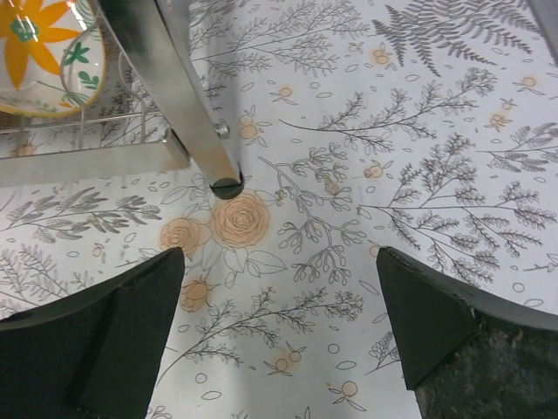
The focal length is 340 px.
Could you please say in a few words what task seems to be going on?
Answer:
Possibly handling dishes at a rack
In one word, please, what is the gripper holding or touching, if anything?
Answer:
Nothing
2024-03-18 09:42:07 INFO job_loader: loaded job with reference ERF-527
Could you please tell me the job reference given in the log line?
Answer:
The job reference in the log line is ERF-527.
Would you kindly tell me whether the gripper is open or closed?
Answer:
The gripper is open.
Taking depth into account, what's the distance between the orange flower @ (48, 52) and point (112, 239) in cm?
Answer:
13.0
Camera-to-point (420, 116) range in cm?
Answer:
24.3
